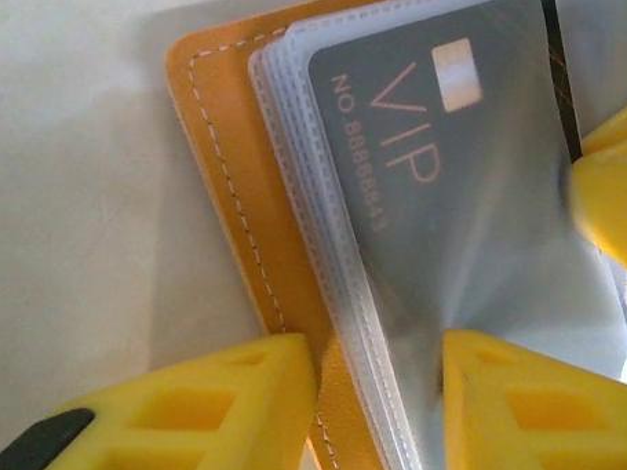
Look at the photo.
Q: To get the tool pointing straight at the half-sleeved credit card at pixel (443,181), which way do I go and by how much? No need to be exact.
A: right 0.01 m, up 0.03 m
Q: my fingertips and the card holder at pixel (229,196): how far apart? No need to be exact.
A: 0.04 m
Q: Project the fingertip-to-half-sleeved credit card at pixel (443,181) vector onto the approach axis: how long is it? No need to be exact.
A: 0.01 m
